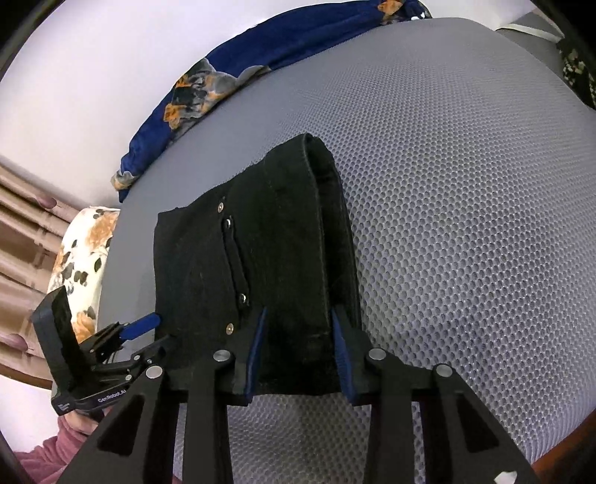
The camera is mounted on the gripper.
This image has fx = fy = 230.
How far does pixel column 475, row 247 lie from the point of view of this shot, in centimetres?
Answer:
11.9 centimetres
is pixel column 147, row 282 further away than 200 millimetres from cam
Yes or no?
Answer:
Yes
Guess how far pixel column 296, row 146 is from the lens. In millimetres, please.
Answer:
156 millimetres
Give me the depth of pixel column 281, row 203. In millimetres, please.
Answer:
157 millimetres
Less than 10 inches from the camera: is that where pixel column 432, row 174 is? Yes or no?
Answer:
Yes
